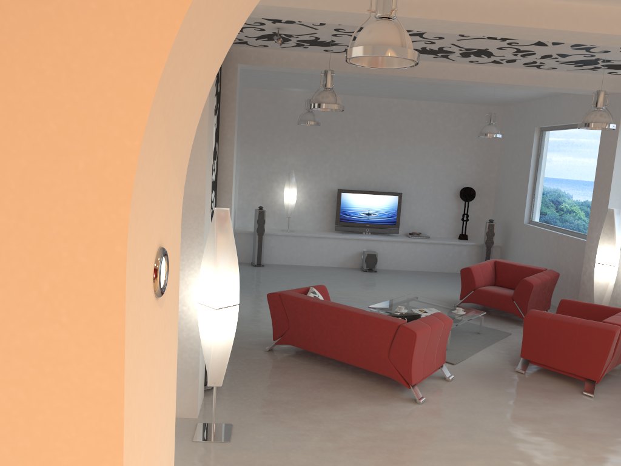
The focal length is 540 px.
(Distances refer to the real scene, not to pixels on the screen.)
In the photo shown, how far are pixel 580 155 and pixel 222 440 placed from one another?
735 cm

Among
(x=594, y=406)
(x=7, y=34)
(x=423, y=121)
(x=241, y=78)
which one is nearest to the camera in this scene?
(x=7, y=34)

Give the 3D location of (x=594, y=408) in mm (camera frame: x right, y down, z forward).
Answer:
(2707, 1673, 5123)

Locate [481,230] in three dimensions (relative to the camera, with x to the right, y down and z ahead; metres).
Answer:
(3.74, -0.05, 11.73)

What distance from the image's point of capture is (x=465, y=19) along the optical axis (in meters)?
4.14

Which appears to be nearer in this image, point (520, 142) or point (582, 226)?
point (582, 226)

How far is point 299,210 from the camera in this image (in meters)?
11.4

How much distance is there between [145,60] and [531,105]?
34.6 ft

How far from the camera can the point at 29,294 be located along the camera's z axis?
839 mm

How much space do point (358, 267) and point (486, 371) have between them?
17.4ft

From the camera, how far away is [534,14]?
4.17 m

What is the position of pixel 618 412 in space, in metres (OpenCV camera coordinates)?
(2.90, 1.69, 5.06)

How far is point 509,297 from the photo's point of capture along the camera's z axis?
778 cm

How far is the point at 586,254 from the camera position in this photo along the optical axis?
7.81 meters

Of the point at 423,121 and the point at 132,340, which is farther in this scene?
the point at 423,121

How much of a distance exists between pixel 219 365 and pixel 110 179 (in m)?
3.48

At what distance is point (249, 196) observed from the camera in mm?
11293

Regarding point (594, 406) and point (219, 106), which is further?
point (219, 106)

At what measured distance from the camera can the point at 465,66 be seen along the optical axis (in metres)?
6.95

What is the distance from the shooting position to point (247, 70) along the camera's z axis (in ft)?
28.1

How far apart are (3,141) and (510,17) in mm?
4196

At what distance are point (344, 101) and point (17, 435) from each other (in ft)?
35.3

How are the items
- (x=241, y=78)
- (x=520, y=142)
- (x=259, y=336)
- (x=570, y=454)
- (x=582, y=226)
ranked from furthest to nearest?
1. (x=520, y=142)
2. (x=241, y=78)
3. (x=582, y=226)
4. (x=259, y=336)
5. (x=570, y=454)
